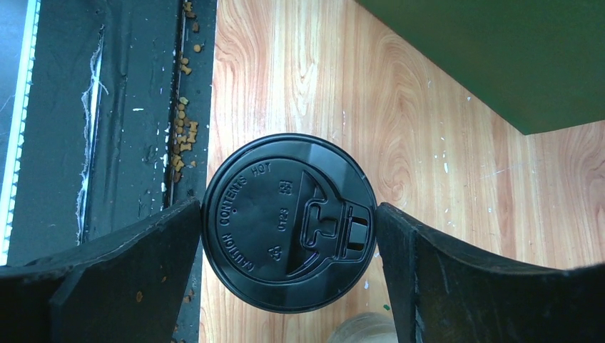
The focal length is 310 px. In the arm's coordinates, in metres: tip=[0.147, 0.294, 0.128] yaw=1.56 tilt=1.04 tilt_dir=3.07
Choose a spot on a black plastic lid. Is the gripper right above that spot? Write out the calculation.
Black plastic lid: at (288, 206)
Going straight down, the gripper lands at: (287, 206)
Gap right in the image: about 0.000 m
Gap up in the image: about -0.001 m
Image right, in the arm's axes = (cos(yaw), sin(yaw)) = (cos(1.56), sin(1.56)) = (0.011, 1.000)
Image up, in the arm's axes = (-sin(yaw), cos(yaw)) = (-1.000, 0.011)
Move = gap right * image right + gap up * image up = 0.000 * (0.011, 1.000) + (-0.001) * (-1.000, 0.011) = (0.001, 0.000) m
New position = tip + move = (0.147, 0.294) + (0.001, 0.000) = (0.148, 0.294) m
Distance to move = sqrt(0.001^2 + 0.000^2) = 0.001 m
Lined up (within 0.02 m)? 0.001 < 0.02, so yes
